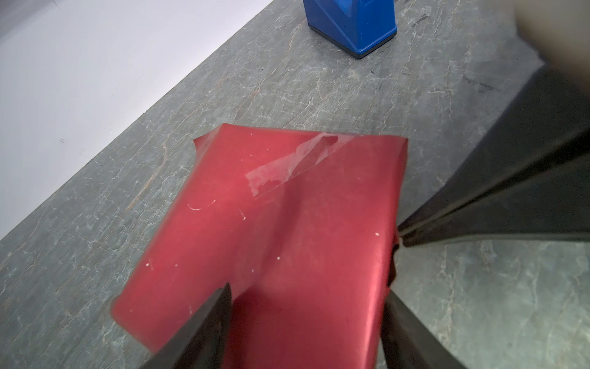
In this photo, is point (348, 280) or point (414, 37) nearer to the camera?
point (348, 280)

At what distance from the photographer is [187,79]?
1.358 feet

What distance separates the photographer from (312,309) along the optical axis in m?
0.086

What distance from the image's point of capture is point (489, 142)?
0.069 metres

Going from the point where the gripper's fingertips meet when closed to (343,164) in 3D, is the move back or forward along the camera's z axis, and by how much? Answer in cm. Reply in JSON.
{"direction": "forward", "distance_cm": 1.8}

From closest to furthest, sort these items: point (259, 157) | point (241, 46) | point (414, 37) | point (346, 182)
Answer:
point (346, 182)
point (259, 157)
point (414, 37)
point (241, 46)

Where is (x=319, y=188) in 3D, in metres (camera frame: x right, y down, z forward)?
(0.011, 0.004, 0.110)

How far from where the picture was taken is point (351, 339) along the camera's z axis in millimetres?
77

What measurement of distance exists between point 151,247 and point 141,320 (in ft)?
0.121

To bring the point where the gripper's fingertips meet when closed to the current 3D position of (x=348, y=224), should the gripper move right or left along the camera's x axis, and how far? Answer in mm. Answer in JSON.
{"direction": "right", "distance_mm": 24}

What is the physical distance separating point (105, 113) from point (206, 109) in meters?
0.217

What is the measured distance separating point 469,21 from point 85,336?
0.531 meters

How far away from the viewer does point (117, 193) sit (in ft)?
1.005

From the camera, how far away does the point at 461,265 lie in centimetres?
14.1

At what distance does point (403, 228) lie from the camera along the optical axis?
0.101 m

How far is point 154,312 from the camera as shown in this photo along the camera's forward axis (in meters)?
0.111

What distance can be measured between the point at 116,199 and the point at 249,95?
0.796ft

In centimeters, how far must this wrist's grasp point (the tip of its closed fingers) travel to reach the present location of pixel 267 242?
2.9

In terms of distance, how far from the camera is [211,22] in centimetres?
43.4

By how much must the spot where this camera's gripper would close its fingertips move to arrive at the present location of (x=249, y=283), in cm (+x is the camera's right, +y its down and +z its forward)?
(-2.3, -0.5, 0.7)

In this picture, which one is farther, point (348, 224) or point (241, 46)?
point (241, 46)

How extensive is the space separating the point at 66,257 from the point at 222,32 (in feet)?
1.502

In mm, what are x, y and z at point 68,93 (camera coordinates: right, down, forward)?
(-389, -139, 351)

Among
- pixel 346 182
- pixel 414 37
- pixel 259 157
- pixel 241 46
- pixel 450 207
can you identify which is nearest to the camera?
pixel 450 207

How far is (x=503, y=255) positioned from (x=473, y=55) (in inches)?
7.84

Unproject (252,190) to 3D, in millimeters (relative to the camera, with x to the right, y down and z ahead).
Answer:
(-28, 5, 125)
